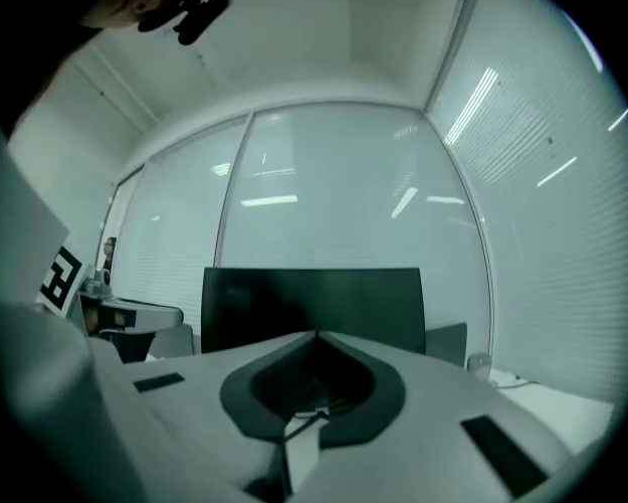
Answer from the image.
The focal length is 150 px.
(1) Estimate the camera's range to pixel (317, 137). Answer in inches.
Solution: 28.3 in
(2) Camera-to-pixel (353, 114) range in inches?
Solution: 29.8 in
(3) So how far away from us is pixel (389, 223) in this picture in inches?
Solution: 22.3 in
(4) Is pixel (437, 286) at less than 8 in from the camera? (yes/no)
Solution: no
(5) how about pixel (240, 189), is it farther than 10 in from the camera
(yes/no)
Solution: yes
(6) From where this photo was taken, how far away is pixel (272, 219) in inches?
Solution: 24.4 in
(7) In this image, is pixel (298, 116) over 70 in away from the camera? (yes/no)
Solution: no
